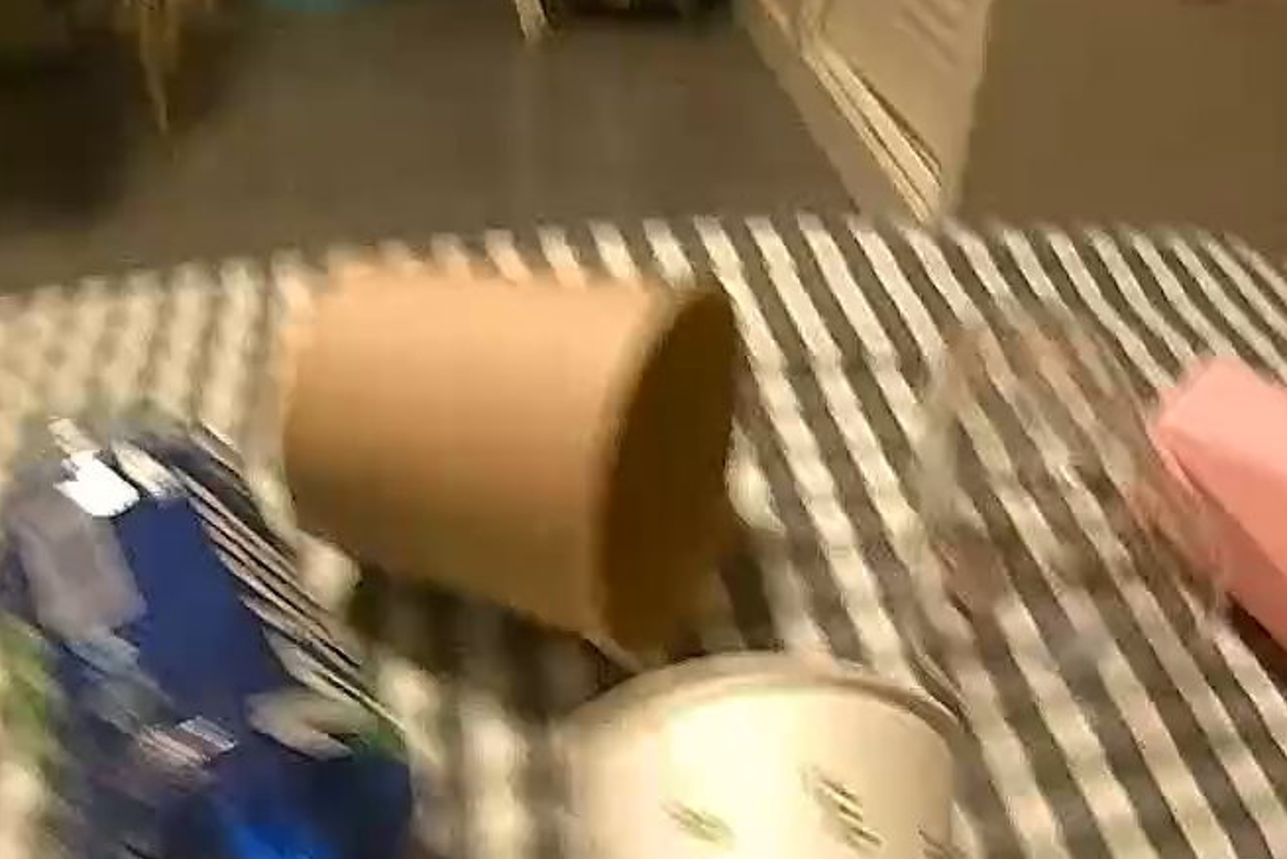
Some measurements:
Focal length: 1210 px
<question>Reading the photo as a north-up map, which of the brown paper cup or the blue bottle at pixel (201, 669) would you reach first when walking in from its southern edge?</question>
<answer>the blue bottle</answer>
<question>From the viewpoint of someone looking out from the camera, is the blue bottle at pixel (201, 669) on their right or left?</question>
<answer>left</answer>
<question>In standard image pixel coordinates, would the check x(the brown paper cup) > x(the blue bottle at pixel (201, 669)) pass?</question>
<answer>yes</answer>
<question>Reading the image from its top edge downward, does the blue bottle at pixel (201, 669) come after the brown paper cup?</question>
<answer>yes</answer>
